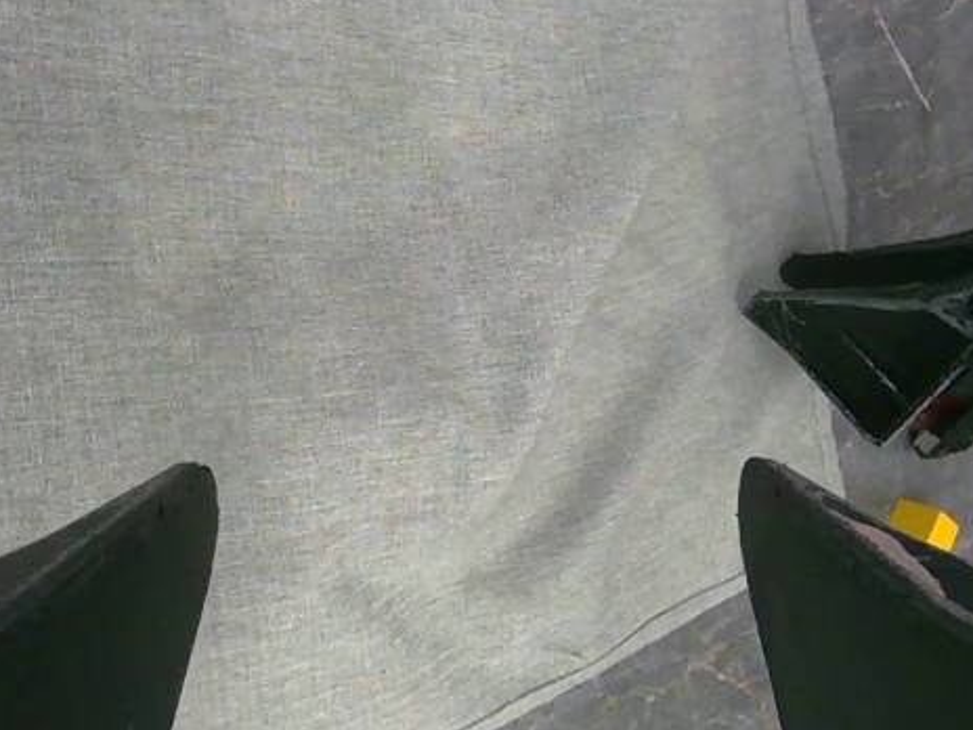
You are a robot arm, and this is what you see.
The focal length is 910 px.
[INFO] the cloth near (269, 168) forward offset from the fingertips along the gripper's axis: 15 cm
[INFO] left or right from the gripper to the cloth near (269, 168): left
